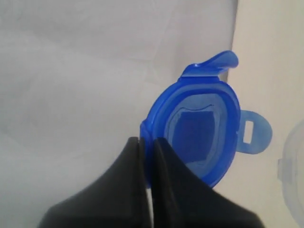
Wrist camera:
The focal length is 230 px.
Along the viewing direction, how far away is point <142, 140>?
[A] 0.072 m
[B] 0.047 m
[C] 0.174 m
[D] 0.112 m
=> D
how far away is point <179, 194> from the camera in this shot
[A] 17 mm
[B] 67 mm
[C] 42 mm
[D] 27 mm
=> B
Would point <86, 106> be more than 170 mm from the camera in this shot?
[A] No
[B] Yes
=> B
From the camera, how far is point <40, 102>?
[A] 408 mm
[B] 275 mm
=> A
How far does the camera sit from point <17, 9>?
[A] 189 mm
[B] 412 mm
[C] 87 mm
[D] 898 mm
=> B
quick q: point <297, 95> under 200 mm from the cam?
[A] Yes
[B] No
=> B
